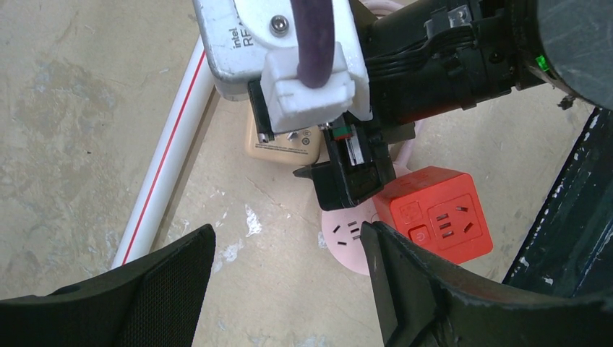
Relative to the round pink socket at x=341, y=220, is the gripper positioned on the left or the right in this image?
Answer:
left
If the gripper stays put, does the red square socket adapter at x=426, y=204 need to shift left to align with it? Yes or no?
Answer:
Yes.
